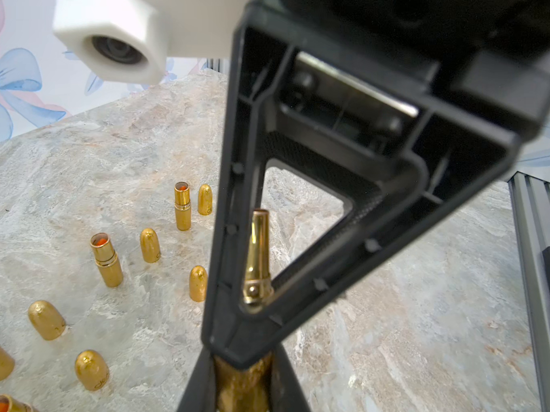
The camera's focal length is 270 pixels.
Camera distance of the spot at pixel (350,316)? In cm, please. Around 29.5 cm
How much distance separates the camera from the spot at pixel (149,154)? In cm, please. Around 41.5 cm
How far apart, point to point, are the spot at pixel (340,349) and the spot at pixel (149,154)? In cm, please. Around 36.3 cm
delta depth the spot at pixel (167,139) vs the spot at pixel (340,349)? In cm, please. Around 18.5 cm
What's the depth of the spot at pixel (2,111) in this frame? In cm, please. Around 37.7 cm
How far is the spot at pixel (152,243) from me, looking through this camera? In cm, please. Around 27.7 cm
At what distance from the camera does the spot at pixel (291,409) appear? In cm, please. Around 6.4 cm
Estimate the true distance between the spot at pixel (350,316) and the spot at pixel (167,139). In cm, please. Around 37.5 cm
